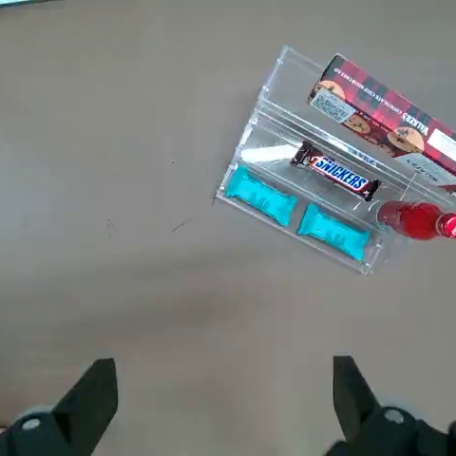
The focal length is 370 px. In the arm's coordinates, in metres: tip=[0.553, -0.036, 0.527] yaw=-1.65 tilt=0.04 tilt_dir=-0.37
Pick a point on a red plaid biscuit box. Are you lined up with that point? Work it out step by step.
Red plaid biscuit box: pixel (347, 94)
Spot straight below the gripper: (241, 236)
Offset right in the picture ≈ 0.127 m
Offset up in the picture ≈ 0.189 m
Picture right, in the arm's axes = (cos(yaw), sin(yaw)) = (cos(-1.65), sin(-1.65)) = (-0.079, -0.997)
Picture up, in the arm's axes = (-sin(yaw), cos(yaw)) = (0.997, -0.079)
Move = offset right * picture right + offset up * picture up = 0.127 * (-0.079, -0.997) + 0.189 * (0.997, -0.079) = (0.178, -0.142) m
New position = tip + move = (0.553, -0.036) + (0.178, -0.142) = (0.731, -0.178) m
Length of the move = sqrt(0.178^2 + (-0.142)^2) = 0.228 m
Lined up (within 0.02 m)? 0.228 >= 0.02, so no
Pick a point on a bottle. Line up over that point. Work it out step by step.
Bottle: pixel (416, 220)
Spot straight below the gripper: (241, 236)
Offset right in the picture ≈ 0.232 m
Offset up in the picture ≈ 0.038 m
Picture right, in the arm's axes = (cos(yaw), sin(yaw)) = (cos(-1.65), sin(-1.65)) = (-0.079, -0.997)
Picture up, in the arm's axes = (-sin(yaw), cos(yaw)) = (0.997, -0.079)
Move = offset right * picture right + offset up * picture up = 0.232 * (-0.079, -0.997) + 0.038 * (0.997, -0.079) = (0.020, -0.234) m
New position = tip + move = (0.553, -0.036) + (0.020, -0.234) = (0.573, -0.270) m
Length of the move = sqrt(0.020^2 + (-0.234)^2) = 0.235 m
Lined up to begin with (within 0.02 m)? 0.235 >= 0.02, so no
